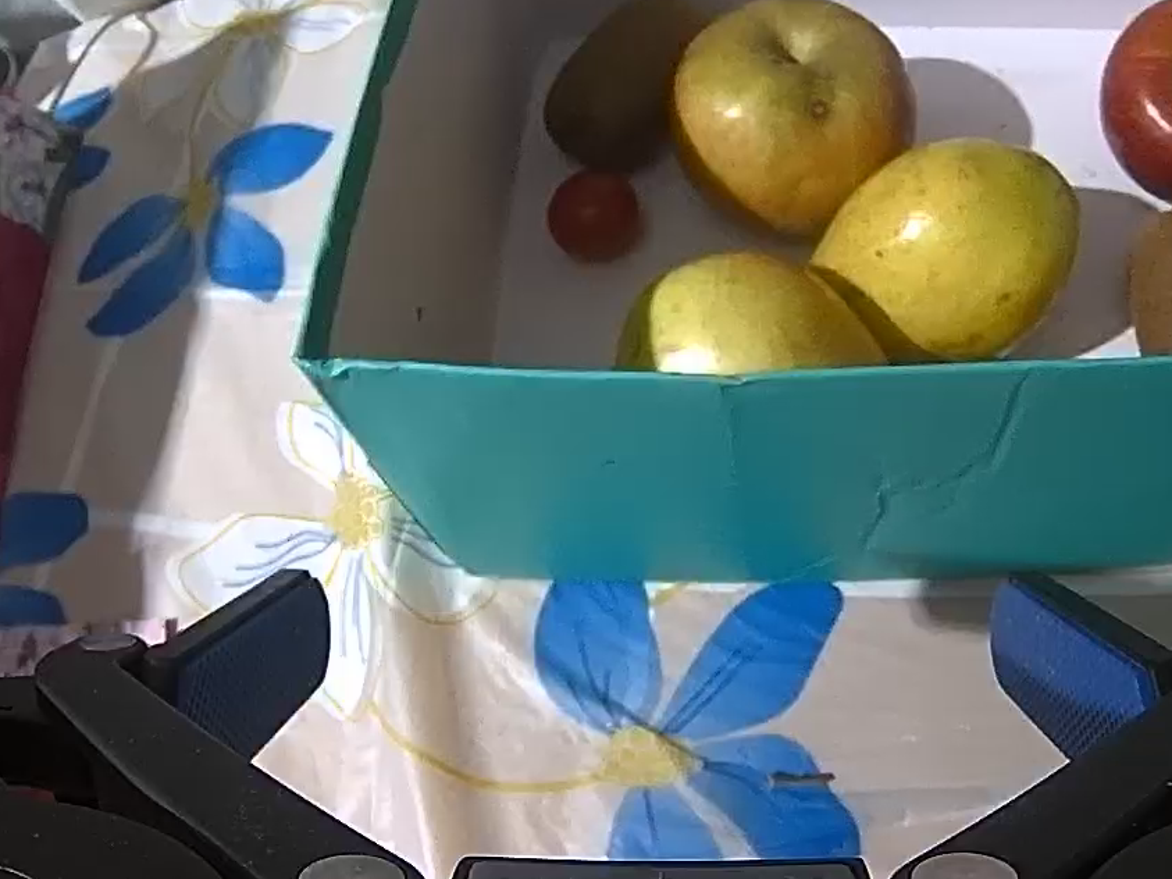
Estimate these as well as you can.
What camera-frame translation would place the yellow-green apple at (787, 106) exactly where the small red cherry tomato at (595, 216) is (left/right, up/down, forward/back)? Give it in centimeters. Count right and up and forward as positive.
-5.2, -2.6, 3.6
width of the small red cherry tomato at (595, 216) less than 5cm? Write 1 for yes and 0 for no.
1
